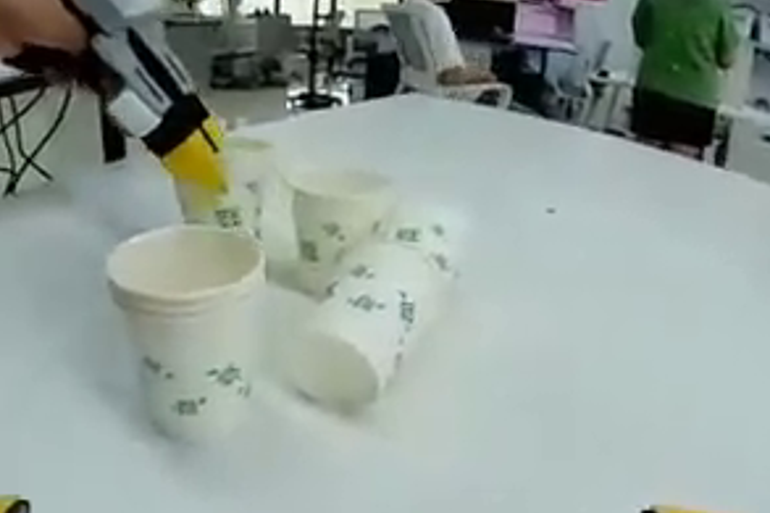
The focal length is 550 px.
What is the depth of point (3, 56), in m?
0.31
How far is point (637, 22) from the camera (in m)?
2.08
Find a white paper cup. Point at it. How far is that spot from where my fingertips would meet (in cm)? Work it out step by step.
Where the fingertips would meet: pixel (377, 471), depth ≈ 12.8 cm
White paper cup: pixel (203, 311), depth ≈ 23.8 cm
Ahead = object depth - fingertip depth = 23.8 - 12.8 = 11.0 cm
Right of the fingertips ≈ -6.7 cm
Down from the fingertips ≈ -2.7 cm
Total distance = sqrt(ahead^2 + right^2 + down^2) = sqrt(11.0^2 + (-6.7)^2 + (-2.7)^2) = 13.2 cm
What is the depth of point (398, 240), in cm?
36.6
